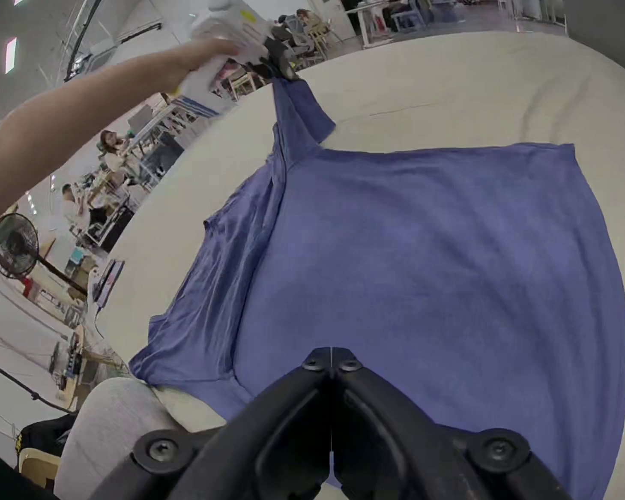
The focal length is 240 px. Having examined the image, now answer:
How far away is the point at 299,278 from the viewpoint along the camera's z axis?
0.914ft

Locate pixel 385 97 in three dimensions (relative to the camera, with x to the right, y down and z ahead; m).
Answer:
(0.161, -0.347, 0.467)

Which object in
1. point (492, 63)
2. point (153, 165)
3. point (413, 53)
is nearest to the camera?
point (492, 63)

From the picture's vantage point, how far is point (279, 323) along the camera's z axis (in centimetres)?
25.5

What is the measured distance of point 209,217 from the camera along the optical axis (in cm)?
47.5

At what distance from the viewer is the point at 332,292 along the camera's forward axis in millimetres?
247

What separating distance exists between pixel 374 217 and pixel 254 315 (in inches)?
7.18

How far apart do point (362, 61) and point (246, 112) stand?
1.816 ft

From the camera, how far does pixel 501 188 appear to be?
21.7 centimetres

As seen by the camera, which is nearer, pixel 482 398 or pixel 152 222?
pixel 482 398

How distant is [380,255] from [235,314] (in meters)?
0.18

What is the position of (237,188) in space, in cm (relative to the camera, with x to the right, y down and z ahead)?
(-16.1, -13.0, 49.5)

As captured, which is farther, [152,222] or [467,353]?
[152,222]

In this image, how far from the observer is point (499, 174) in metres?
0.23

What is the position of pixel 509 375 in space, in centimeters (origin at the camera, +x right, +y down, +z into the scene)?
(14.9, 9.9, 12.9)

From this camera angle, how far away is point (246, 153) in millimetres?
607

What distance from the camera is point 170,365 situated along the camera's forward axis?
287mm

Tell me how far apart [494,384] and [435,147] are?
309 mm

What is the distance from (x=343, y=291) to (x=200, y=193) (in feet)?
1.72

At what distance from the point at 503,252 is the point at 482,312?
2.53 inches

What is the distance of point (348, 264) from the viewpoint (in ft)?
0.85

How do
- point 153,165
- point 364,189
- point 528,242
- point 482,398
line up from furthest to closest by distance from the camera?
point 153,165, point 364,189, point 528,242, point 482,398

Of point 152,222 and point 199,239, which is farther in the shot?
point 152,222
